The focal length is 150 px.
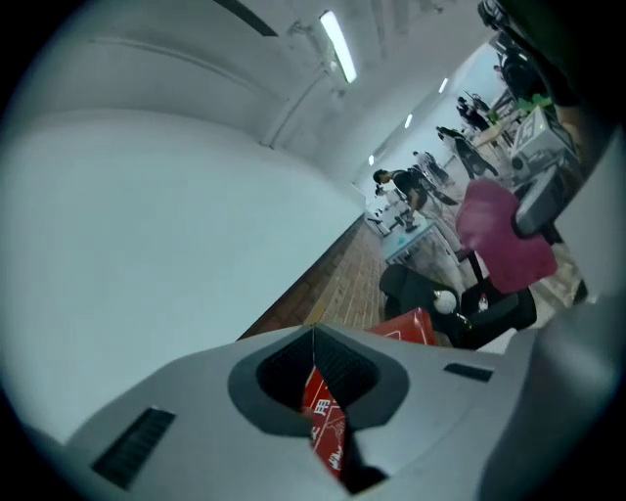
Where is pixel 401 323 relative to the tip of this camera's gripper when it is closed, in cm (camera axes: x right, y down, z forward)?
(12.5, 5.7, 8.2)

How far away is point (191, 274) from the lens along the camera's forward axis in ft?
0.859

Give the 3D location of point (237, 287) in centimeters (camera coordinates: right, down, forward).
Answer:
(-18.0, 8.6, 32.1)

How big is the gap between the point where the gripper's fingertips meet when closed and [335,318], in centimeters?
61.2

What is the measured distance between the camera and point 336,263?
1.003 metres

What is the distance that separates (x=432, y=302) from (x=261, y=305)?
1.000 metres

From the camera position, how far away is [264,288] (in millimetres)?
370

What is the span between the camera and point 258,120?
1.383m

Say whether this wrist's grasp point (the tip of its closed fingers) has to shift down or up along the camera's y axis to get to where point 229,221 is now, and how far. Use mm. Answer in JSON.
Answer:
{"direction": "up", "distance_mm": 147}

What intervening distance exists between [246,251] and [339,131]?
3.248 m

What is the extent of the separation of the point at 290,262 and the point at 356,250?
1.050m

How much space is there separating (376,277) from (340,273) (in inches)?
21.61

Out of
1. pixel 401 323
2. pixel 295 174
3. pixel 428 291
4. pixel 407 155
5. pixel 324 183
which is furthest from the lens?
pixel 407 155

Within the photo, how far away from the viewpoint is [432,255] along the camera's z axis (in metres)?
2.396

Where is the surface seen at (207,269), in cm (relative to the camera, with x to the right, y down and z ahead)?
(-24.2, 4.3, 29.6)

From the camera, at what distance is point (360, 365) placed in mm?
62

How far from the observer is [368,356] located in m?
0.060

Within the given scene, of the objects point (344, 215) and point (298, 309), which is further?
point (344, 215)

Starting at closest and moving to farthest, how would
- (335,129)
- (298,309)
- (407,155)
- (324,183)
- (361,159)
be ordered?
(298,309) < (324,183) < (335,129) < (361,159) < (407,155)

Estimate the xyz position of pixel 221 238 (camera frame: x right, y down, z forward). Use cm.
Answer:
(-25.8, -3.5, 37.5)

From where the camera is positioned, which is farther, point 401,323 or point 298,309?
point 298,309

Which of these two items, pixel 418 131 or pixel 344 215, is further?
pixel 418 131

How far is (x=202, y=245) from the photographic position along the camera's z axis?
322 mm

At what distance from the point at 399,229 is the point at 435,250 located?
0.861 m

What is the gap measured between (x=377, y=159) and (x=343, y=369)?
5618 mm

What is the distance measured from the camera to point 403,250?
1.952 metres

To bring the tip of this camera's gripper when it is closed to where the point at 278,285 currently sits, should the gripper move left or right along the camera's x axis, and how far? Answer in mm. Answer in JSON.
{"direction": "left", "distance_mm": 108}
